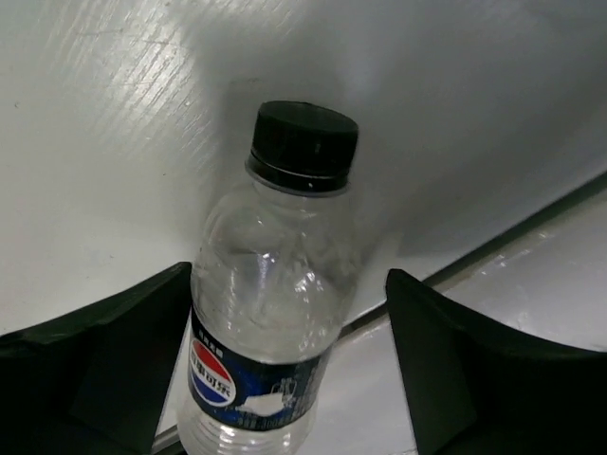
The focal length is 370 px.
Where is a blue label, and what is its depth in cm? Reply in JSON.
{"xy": [248, 393], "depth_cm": 12.7}
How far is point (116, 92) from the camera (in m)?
0.121
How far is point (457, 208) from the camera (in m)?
0.144
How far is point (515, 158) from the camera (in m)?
0.131
